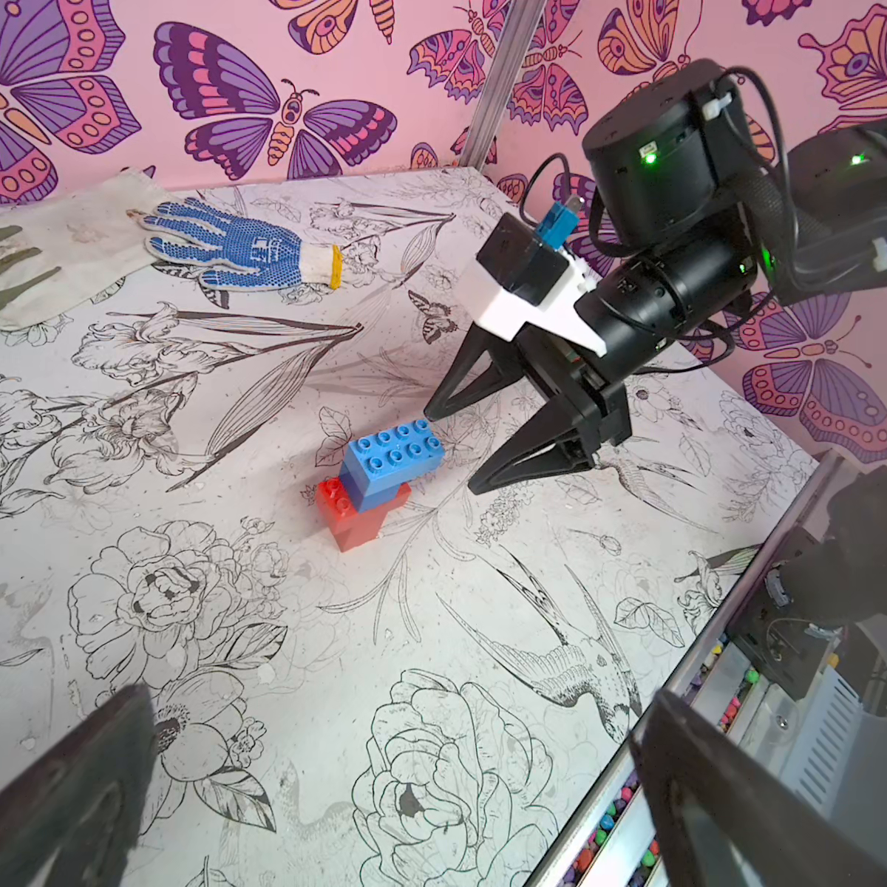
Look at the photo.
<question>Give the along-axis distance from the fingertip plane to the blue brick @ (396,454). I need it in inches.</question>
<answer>9.1 inches</answer>
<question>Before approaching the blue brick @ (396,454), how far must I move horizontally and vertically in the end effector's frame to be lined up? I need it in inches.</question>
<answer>0.1 inches to the left, 3.0 inches down</answer>
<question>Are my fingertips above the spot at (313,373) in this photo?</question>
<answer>no</answer>
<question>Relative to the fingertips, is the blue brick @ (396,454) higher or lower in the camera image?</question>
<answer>higher</answer>
